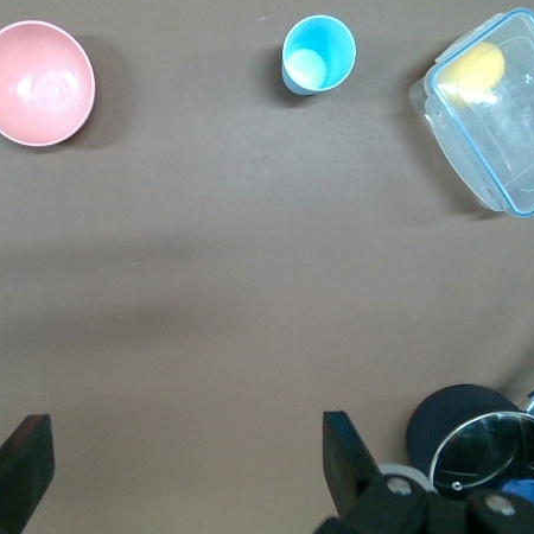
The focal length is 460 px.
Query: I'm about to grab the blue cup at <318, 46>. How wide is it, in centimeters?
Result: 8.4 centimeters
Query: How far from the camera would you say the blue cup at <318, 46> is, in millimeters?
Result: 540 millimeters
